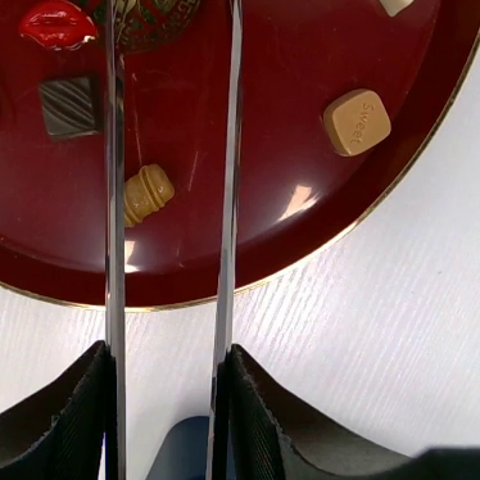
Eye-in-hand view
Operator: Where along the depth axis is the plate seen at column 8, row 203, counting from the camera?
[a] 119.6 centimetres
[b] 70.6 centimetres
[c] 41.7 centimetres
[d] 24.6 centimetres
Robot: d
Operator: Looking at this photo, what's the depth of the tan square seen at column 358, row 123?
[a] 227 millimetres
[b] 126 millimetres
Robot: a
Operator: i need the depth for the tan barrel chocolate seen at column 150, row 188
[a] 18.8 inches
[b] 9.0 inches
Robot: b
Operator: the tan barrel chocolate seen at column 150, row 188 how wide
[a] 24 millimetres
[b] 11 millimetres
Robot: a
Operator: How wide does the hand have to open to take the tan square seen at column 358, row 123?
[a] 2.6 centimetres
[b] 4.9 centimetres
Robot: a
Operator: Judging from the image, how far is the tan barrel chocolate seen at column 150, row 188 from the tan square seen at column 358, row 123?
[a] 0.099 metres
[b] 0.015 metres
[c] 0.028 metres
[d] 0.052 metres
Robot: a
